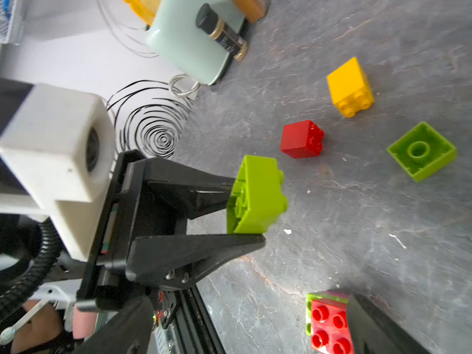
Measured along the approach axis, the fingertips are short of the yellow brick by 16.9 centimetres.
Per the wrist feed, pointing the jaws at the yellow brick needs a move up.
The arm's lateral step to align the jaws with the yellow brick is 10.3 centimetres right.
